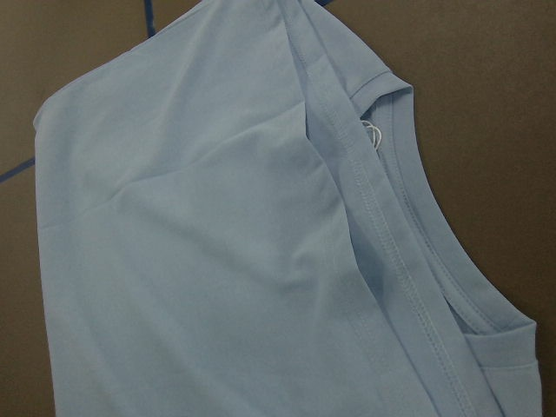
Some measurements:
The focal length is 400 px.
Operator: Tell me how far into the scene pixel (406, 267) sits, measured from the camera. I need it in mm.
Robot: Depth: 243 millimeters.
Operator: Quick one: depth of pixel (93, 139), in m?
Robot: Depth: 0.413 meters.
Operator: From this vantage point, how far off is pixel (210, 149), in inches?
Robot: Roughly 13.3 inches.
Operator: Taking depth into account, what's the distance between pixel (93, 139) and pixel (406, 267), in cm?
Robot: About 33.4 centimeters apart.
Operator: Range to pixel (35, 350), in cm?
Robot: 38.2 centimeters.
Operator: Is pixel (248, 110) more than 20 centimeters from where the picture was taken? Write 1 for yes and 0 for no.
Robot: 1
